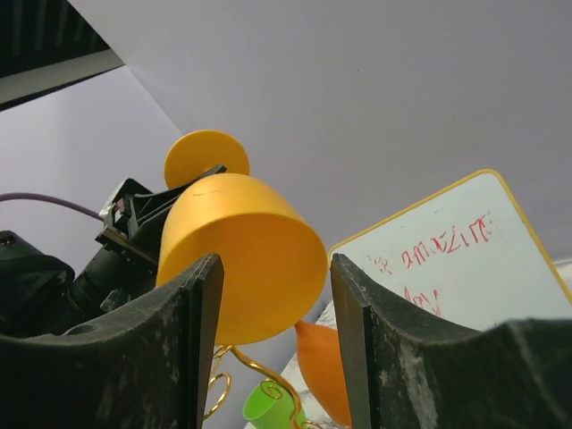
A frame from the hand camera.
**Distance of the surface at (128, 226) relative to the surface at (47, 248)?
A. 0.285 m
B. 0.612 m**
B. 0.612 m

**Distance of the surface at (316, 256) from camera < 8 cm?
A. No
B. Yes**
A. No

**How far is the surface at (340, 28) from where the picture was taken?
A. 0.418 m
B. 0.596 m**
B. 0.596 m

